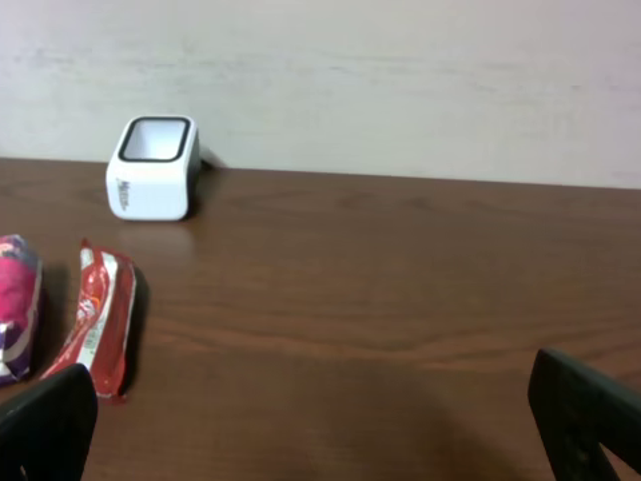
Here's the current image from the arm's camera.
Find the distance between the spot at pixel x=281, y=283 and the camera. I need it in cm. roughly 39.5 centimetres
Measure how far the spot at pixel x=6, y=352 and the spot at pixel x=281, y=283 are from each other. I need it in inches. roughly 8.3 inches
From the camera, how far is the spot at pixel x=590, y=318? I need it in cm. roughly 37.2 centimetres
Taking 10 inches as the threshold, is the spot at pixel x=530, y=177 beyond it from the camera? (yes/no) yes
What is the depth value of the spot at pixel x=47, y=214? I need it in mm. roughly 487 millimetres
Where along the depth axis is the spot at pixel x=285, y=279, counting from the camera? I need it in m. roughly 0.401 metres
